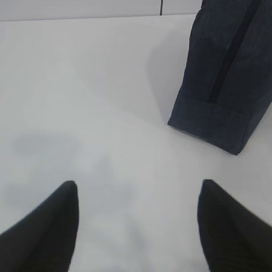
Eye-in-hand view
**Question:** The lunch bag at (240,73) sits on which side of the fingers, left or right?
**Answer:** right

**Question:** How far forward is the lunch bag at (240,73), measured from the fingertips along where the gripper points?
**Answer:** 23.2 centimetres

